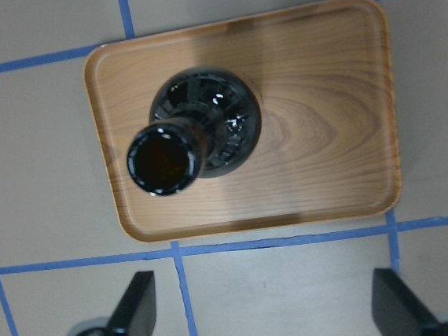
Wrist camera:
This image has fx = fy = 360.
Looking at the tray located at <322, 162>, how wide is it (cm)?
About 31.1 centimetres.

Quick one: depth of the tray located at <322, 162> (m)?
About 0.384 metres.

